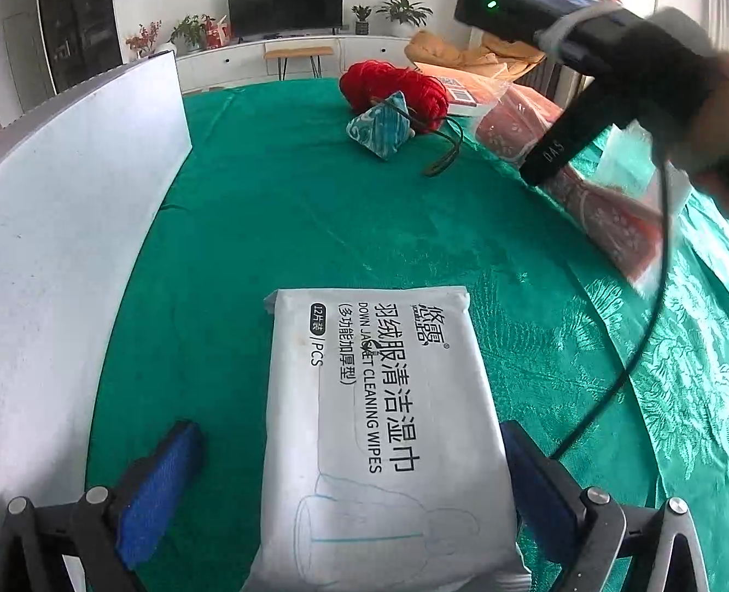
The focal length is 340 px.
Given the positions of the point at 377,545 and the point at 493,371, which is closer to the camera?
the point at 377,545

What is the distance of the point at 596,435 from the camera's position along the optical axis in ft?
0.352

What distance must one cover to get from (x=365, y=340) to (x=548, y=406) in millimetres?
80

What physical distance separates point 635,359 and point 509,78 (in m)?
1.992

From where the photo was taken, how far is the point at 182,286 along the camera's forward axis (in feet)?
0.480

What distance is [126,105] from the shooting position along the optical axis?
0.129 m

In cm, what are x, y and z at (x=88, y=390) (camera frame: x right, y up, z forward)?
(-11.3, -3.6, 10.0)

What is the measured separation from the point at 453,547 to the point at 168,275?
16.8cm

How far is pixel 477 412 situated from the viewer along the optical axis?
9.6 centimetres

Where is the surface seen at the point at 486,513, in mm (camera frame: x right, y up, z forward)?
(34, -58, 73)

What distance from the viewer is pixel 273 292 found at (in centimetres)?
13.9

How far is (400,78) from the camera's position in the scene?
0.246 meters

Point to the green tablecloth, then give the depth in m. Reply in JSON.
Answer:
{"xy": [259, 211], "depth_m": 0.187}

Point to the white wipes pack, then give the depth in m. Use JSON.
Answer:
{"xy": [380, 441], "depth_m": 0.089}

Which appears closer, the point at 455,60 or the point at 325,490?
the point at 325,490

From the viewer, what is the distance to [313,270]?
0.514ft

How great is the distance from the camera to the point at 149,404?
0.348 ft

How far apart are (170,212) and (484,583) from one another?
243 millimetres

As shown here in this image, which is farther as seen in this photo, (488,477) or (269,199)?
(269,199)
